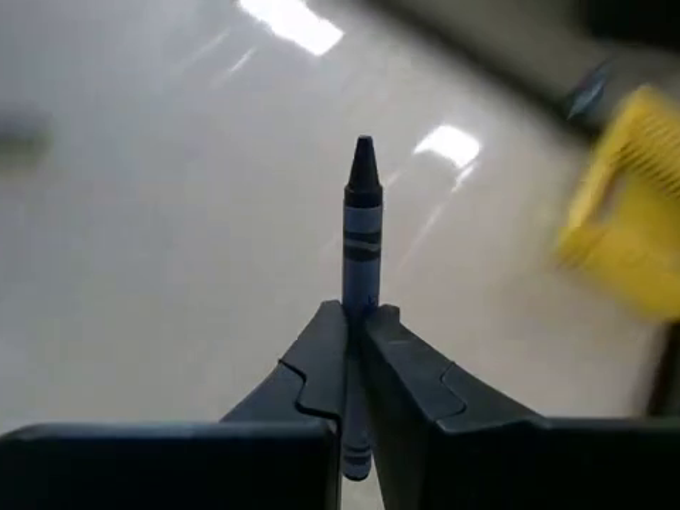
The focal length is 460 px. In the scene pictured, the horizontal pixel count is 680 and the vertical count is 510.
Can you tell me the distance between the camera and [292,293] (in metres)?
0.280

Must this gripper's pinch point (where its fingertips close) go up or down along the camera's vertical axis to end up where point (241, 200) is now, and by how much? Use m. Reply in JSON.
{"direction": "up", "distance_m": 0.054}

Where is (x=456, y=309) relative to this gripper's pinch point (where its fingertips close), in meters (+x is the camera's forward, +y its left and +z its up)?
(0.193, -0.071, -0.017)

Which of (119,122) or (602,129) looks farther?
(602,129)

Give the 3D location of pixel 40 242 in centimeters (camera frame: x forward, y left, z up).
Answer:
(25.6, 17.4, 0.7)

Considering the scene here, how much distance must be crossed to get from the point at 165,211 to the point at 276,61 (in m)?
0.165

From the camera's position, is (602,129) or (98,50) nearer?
(98,50)

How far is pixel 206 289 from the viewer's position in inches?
10.54

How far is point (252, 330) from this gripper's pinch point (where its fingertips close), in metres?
0.165

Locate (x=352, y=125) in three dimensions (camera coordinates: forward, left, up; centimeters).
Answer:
(35.5, -0.9, 10.0)

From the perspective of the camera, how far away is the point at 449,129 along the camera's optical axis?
1.244 feet

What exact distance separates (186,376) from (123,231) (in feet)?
0.319

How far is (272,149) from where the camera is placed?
32.6 cm

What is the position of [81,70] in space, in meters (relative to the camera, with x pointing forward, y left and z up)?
(0.319, 0.187, 0.133)

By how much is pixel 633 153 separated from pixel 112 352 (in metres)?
0.428

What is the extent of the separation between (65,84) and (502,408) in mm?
357

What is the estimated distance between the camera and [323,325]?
0.091 m

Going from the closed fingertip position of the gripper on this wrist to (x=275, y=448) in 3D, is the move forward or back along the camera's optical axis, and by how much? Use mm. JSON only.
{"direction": "back", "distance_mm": 76}

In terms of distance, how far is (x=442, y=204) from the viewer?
341 mm

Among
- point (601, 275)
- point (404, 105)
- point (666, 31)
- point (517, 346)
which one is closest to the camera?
point (517, 346)

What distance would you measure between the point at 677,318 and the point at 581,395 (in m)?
0.097

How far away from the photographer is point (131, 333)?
0.246 meters

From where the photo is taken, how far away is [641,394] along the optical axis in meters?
0.306

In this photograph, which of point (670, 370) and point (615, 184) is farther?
point (615, 184)

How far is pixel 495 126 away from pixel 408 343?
0.355m

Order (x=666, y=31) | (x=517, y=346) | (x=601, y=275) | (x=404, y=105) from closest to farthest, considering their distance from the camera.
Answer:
(x=517, y=346)
(x=601, y=275)
(x=404, y=105)
(x=666, y=31)

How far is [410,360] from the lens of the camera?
0.076m
